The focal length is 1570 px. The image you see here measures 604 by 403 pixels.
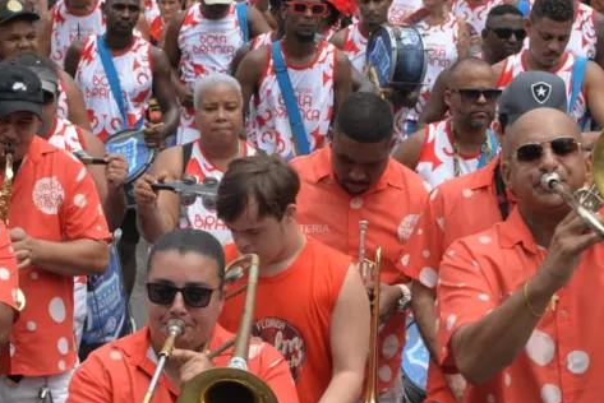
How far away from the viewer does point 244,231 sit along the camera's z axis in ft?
16.6

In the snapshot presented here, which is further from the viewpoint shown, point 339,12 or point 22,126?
point 339,12

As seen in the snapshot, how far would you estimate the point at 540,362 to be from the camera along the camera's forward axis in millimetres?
4322

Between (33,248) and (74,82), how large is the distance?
118 inches

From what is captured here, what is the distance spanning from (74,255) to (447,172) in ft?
6.11

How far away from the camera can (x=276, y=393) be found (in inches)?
167

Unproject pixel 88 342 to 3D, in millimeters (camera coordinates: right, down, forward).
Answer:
(-961, 636, 7073)

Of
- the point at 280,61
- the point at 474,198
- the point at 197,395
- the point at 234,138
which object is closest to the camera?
the point at 197,395

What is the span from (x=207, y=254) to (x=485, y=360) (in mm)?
802

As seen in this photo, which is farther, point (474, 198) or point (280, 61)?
point (280, 61)

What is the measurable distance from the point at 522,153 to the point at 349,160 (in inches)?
66.0

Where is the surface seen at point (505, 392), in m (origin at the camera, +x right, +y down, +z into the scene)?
(0.56, 0.53, 4.37)

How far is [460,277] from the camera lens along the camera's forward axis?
14.5 ft

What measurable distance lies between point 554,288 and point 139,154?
3.71 meters

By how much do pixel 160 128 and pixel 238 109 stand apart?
5.07ft

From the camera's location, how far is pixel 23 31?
8.07 meters

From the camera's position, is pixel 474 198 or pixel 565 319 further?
pixel 474 198

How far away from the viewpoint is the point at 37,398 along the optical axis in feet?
20.0

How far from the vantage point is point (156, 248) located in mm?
4350

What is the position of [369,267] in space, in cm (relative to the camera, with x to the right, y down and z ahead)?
(26, 25, 597)

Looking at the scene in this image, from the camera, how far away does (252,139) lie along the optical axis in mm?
9024

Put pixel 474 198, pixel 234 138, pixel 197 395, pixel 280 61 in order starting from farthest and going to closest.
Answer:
pixel 280 61 → pixel 234 138 → pixel 474 198 → pixel 197 395

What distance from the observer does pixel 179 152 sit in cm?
685
